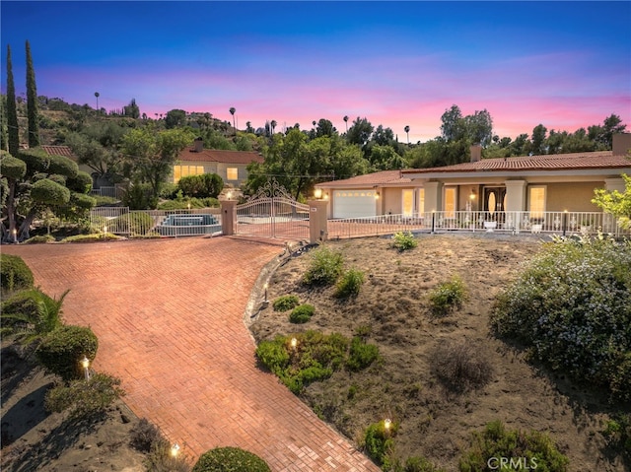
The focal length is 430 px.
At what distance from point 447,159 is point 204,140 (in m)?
50.3

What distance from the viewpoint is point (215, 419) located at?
26.9 feet

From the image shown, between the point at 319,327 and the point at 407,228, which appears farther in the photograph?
the point at 407,228

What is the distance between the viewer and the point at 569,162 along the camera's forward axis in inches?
818

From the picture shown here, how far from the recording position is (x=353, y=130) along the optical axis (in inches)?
2601

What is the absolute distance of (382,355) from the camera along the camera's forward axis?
31.3 ft

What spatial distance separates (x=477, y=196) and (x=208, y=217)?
50.8ft

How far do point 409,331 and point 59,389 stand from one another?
7455mm

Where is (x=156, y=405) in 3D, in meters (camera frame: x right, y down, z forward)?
(-3.20, 3.41, 8.54)

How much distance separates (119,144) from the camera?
43594mm

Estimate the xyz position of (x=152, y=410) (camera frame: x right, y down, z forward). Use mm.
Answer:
(-3221, 3445, 8391)

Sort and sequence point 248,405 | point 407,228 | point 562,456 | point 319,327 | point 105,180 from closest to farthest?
point 562,456, point 248,405, point 319,327, point 407,228, point 105,180

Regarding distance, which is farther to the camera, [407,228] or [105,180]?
[105,180]

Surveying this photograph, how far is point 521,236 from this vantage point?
1573 centimetres

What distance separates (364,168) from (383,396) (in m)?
35.2

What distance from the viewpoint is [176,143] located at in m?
34.9

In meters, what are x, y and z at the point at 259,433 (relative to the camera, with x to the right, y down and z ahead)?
(-1.03, 3.65, 7.87)

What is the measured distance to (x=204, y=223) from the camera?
24.3 meters

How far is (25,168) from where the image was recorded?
20125 millimetres

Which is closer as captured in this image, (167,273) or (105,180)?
(167,273)

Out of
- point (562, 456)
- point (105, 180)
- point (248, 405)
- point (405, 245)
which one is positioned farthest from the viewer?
point (105, 180)

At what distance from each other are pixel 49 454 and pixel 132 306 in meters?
5.84

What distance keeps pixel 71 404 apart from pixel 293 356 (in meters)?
4.59
